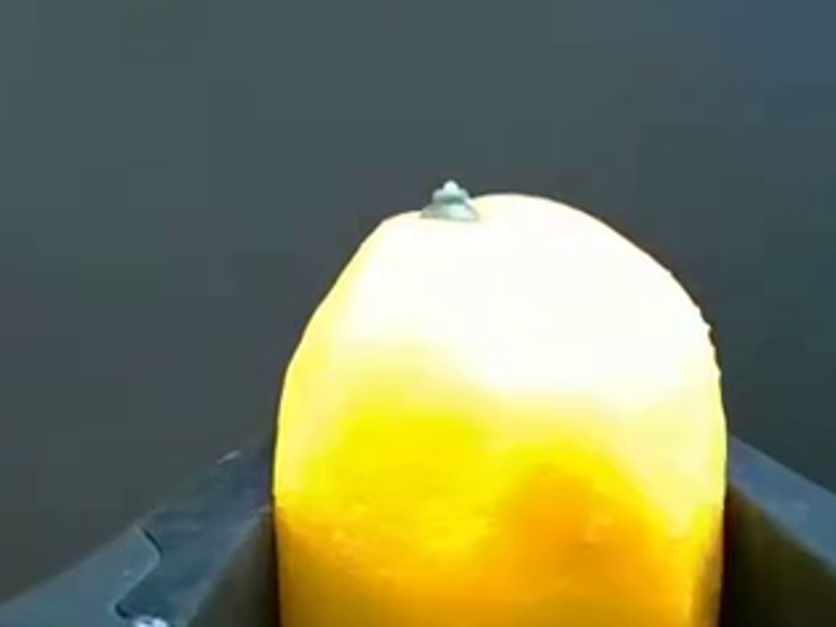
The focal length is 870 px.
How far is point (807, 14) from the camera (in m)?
0.196
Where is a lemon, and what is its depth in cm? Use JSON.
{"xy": [500, 465], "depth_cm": 7.4}
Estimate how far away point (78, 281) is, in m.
0.214
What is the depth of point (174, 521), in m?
0.076
